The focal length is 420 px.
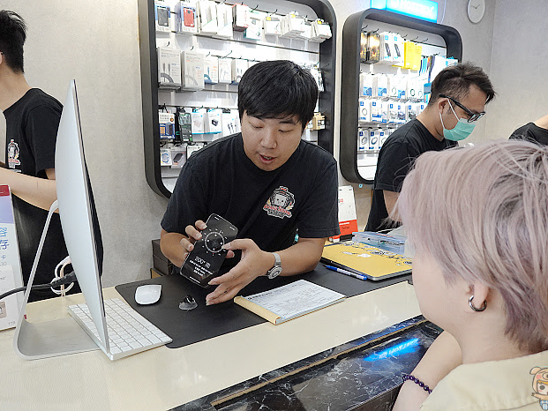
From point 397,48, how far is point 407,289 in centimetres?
304

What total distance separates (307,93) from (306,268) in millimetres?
628

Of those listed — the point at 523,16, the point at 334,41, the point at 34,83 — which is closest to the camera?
the point at 34,83

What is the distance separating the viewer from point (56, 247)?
1534 millimetres

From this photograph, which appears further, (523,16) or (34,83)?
(523,16)

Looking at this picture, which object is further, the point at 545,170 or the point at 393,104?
the point at 393,104

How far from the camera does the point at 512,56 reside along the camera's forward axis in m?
4.78

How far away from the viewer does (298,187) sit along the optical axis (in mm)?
1680

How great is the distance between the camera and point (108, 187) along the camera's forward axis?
2.72m

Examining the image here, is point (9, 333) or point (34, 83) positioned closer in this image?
point (9, 333)

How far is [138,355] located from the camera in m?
0.94

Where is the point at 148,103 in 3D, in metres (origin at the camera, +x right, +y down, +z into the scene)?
(-0.80, -0.65, 2.64)

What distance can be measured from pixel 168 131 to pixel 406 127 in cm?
147

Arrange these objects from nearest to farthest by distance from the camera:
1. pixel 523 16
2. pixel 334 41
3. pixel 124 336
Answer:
pixel 124 336 < pixel 334 41 < pixel 523 16

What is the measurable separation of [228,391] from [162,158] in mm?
2145

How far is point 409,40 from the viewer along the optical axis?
4227 millimetres

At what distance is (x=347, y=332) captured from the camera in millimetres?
1069

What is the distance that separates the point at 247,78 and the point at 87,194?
0.90 metres

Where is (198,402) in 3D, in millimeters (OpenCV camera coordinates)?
(-142, 370, 779)

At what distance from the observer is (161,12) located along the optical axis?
262 cm

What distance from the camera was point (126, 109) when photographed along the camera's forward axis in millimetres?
2715

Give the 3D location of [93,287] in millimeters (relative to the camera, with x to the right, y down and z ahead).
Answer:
(-350, 160, 801)

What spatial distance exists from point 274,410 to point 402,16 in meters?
3.89
